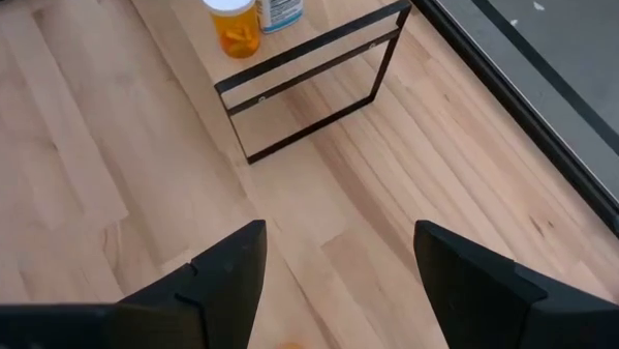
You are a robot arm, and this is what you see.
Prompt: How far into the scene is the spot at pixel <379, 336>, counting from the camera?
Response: 15.6 inches

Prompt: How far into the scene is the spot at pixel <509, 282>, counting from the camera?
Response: 2.6 inches

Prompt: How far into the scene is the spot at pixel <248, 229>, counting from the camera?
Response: 3.9 inches

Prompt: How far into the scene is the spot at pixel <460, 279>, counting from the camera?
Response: 3.1 inches

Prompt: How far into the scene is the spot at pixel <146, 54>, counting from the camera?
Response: 19.7 inches

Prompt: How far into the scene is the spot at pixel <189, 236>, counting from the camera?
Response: 16.7 inches

